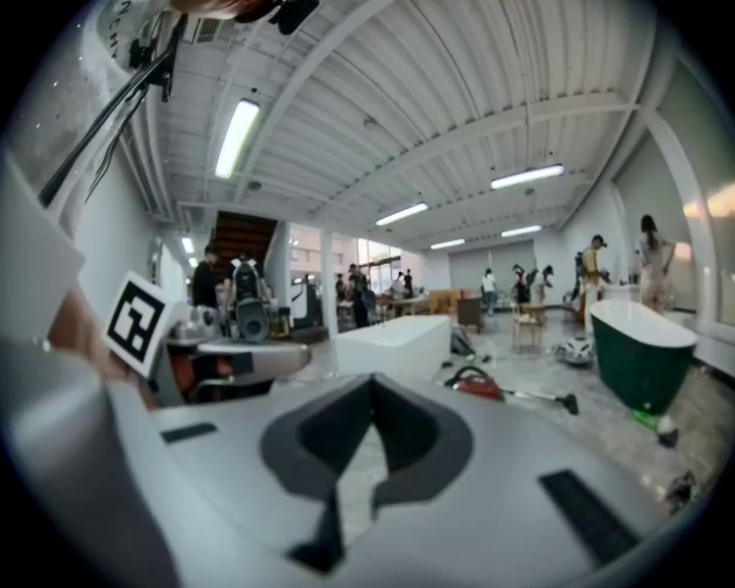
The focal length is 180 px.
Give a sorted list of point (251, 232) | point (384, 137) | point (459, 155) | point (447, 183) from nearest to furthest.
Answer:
point (384, 137)
point (459, 155)
point (447, 183)
point (251, 232)

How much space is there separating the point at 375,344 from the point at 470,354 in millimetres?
1680

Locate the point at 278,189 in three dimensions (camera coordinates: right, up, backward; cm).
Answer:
(-164.4, 189.8, -272.0)

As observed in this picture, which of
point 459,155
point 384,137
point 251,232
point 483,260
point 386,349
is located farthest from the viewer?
point 483,260

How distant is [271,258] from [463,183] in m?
4.703

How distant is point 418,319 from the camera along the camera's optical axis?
251.4 cm

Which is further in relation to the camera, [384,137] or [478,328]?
[478,328]

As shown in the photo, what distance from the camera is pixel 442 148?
171.5 cm

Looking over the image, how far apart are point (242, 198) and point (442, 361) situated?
4.189 meters

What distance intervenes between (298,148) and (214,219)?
2.565m

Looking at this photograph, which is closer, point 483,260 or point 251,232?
point 251,232

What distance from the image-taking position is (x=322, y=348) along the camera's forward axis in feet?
10.868

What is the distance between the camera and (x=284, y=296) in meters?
3.608

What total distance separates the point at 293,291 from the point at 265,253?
1418 millimetres

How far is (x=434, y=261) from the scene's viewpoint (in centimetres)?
592.8

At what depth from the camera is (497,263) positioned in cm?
510.1

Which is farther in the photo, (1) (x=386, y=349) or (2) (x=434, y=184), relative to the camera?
(2) (x=434, y=184)

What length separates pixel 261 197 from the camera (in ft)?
9.108

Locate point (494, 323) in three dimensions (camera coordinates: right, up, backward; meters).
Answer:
(3.273, -0.794, -3.930)

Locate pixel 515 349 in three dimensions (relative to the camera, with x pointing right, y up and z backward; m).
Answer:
(2.195, -0.847, -2.095)

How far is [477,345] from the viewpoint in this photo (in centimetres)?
257.1

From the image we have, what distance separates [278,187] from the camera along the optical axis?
264.8 centimetres

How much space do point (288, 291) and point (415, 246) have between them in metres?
4.108
